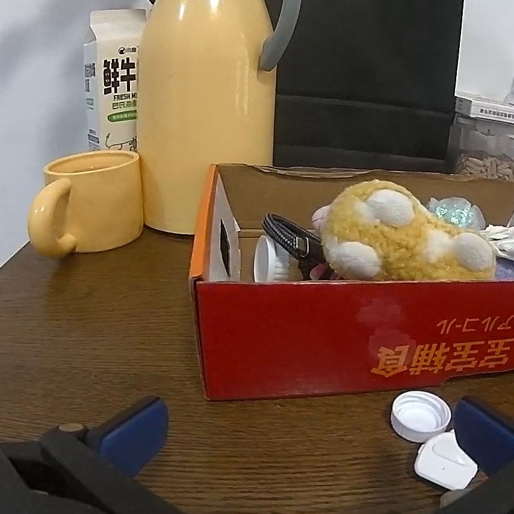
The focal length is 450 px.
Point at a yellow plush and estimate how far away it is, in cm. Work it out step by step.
Position in the image: (376, 230)
Edges: (319, 230), (465, 230)
Size in the image = 465 − 319 = 146 px
Physical size ≈ 8.1 cm
Depth = focal length × physical size / size in the image = 450 × 8.1 / 146 = 25.0 cm
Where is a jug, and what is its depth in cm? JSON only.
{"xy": [209, 53], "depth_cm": 34.6}
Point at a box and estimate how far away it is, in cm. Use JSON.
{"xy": [306, 336], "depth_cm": 21.1}
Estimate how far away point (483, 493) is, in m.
0.070
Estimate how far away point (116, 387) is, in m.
0.230
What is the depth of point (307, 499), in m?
0.177
